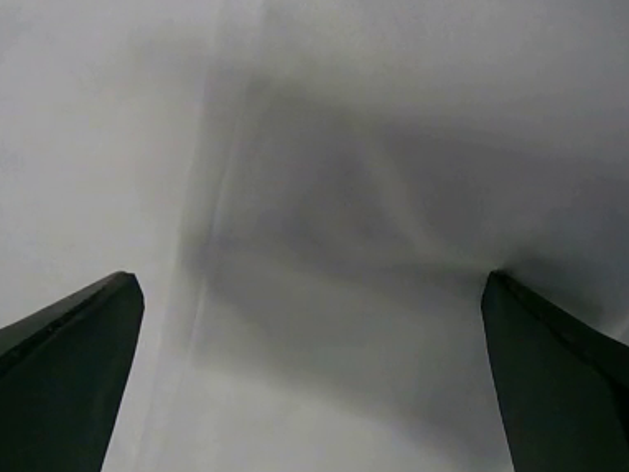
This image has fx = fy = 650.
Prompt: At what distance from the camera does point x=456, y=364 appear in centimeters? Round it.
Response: Depth: 16 centimeters.

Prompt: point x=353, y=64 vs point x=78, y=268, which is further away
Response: The farther one is point x=78, y=268.

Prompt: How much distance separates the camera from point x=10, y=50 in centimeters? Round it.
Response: Approximately 17 centimeters.

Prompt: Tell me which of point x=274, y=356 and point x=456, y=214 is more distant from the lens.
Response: Point x=274, y=356 is the more distant one.

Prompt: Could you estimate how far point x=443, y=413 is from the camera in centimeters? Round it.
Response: I'd say 18 centimeters.

